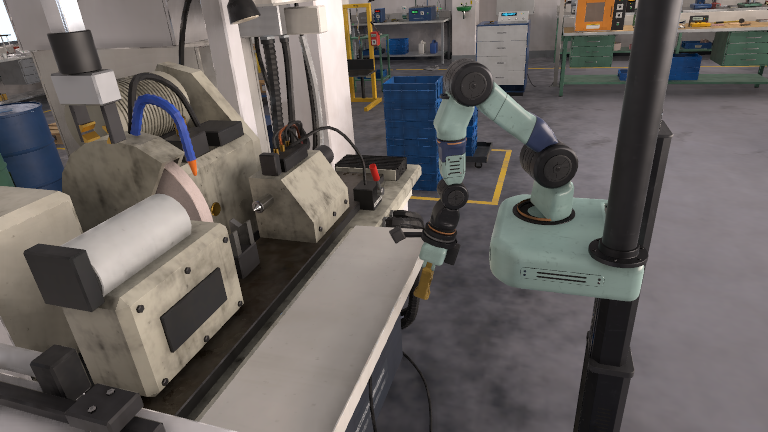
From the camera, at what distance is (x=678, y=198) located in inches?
143.87

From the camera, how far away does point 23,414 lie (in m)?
0.641

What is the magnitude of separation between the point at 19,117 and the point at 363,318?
394.0cm

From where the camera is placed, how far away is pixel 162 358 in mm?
860

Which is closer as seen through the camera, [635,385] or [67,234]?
[67,234]

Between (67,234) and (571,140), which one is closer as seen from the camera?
(67,234)

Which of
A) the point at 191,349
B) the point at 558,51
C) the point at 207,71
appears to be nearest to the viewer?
the point at 191,349

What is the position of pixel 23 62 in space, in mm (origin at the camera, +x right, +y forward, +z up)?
(-6069, 8183, 2584)

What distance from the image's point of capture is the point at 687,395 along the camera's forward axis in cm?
199.1

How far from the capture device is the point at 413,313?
2041mm

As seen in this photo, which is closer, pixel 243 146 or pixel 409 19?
pixel 243 146

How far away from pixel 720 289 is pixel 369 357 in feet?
8.343

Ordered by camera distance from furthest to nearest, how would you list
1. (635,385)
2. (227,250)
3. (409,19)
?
(409,19) > (635,385) > (227,250)

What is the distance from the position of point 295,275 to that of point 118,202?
1.589 feet

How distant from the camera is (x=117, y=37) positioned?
1776 mm

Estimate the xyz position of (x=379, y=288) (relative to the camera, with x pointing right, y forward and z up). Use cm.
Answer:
(-1.0, 111.0, -16.6)

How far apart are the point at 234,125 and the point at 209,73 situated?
1.284ft

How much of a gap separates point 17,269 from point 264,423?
0.643m

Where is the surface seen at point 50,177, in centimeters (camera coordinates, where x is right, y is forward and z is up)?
(-271.6, 395.8, 31.3)

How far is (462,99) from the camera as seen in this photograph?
80.8 cm

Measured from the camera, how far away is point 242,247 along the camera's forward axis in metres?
1.223

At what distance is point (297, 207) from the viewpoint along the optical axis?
132.2 centimetres

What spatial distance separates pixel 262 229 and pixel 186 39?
853mm
